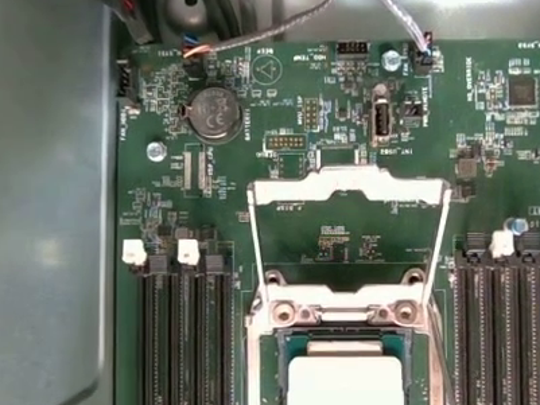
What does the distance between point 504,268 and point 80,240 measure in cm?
15.6

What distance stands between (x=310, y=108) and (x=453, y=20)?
0.247 ft

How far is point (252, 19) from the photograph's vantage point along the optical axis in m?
0.24

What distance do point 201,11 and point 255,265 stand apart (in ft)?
0.37

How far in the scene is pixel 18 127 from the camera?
158 millimetres

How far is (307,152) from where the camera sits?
0.700 feet

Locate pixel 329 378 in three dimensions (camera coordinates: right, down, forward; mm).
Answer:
(22, 66, 195)

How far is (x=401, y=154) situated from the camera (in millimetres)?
209

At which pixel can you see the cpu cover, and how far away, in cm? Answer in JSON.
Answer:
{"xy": [349, 180], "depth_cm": 15.8}

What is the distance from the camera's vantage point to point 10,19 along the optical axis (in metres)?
0.16

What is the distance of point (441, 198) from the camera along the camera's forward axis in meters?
0.16

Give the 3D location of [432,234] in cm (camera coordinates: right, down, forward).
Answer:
(6.4, 1.3, 20.4)

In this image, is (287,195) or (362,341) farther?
(362,341)

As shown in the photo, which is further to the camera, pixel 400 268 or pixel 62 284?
pixel 400 268

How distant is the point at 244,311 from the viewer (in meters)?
0.21

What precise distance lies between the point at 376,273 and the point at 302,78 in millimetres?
83

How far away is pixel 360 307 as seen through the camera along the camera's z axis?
0.20m

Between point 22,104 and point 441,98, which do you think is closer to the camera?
point 22,104
